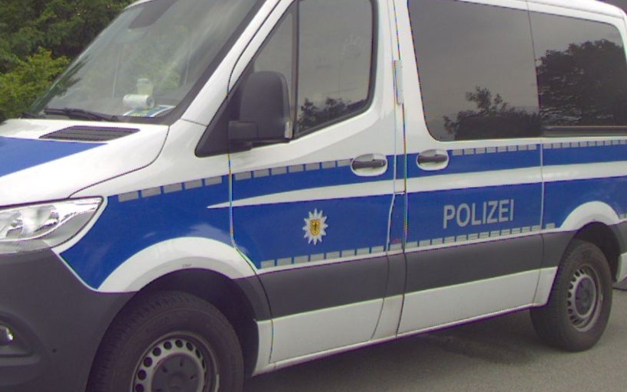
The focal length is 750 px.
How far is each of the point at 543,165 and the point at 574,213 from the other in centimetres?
43

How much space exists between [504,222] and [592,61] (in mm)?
1479

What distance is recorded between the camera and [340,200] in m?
3.83

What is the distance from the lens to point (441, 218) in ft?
14.5

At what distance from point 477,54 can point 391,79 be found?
244 centimetres

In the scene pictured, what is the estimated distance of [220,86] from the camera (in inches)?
207

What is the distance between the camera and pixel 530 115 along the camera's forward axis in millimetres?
5015

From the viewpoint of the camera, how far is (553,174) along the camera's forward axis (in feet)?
16.8

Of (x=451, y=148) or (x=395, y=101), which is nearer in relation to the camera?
(x=395, y=101)

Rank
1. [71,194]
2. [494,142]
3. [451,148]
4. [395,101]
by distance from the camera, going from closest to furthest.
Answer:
[71,194], [395,101], [451,148], [494,142]

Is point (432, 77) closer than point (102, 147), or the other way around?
point (102, 147)

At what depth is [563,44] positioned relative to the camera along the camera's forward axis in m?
5.62

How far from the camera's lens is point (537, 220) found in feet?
16.3

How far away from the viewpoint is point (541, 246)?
5.12 m

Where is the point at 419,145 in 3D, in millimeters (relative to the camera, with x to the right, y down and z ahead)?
(558, -274, 4245)

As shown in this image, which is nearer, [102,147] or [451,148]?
[102,147]

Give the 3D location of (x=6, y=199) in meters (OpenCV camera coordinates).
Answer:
(-1.21, 0.02, 2.85)

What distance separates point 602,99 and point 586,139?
13.3 inches

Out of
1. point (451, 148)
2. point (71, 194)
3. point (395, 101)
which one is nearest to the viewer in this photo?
point (71, 194)

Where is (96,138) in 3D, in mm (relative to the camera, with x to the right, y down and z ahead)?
(-915, -228, 3081)

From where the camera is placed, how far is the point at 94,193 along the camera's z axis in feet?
9.62

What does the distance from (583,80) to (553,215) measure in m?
0.86

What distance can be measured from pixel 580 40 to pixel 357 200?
248cm
